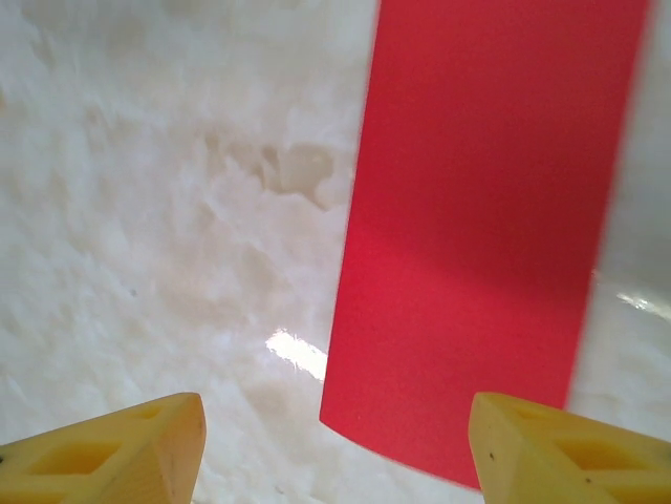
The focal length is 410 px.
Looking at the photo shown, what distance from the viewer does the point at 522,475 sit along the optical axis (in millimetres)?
69

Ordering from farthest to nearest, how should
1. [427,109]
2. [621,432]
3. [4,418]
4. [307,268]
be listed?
[4,418] > [307,268] > [427,109] > [621,432]

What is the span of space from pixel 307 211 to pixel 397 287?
5.4 cm

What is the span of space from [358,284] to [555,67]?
0.367ft

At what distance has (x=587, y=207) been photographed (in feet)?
0.480

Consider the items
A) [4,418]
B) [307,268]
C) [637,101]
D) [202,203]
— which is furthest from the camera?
[4,418]

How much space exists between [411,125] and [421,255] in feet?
0.176

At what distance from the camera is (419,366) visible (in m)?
0.174

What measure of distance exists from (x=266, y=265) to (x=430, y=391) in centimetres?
9.4

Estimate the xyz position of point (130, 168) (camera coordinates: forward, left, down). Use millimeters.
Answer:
(235, 118, -50)

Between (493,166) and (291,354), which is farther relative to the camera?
(291,354)

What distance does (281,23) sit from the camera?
19.1 cm

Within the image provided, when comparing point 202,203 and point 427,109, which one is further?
point 202,203

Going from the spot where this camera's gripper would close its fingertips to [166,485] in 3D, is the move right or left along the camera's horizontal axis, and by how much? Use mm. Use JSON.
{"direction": "left", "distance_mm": 32}

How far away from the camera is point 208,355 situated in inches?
8.62

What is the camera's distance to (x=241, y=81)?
0.201 metres

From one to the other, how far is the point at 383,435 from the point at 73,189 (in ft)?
0.764

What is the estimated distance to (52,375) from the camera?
275mm

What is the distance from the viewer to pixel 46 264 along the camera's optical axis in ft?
0.888

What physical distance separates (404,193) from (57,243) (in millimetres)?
230

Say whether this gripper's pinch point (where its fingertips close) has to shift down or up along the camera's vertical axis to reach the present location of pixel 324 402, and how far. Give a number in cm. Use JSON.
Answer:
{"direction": "down", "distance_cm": 3.3}

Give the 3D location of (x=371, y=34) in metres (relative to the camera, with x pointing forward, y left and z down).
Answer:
(0.174, -0.015, -0.094)

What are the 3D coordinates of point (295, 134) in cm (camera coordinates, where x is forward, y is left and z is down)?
(19.1, 1.9, -5.6)

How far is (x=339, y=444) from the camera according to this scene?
0.191 metres

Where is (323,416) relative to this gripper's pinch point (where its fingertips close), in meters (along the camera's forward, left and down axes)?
(0.100, 0.006, 0.040)

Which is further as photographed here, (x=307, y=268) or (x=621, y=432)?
(x=307, y=268)

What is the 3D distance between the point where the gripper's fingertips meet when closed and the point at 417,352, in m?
0.087
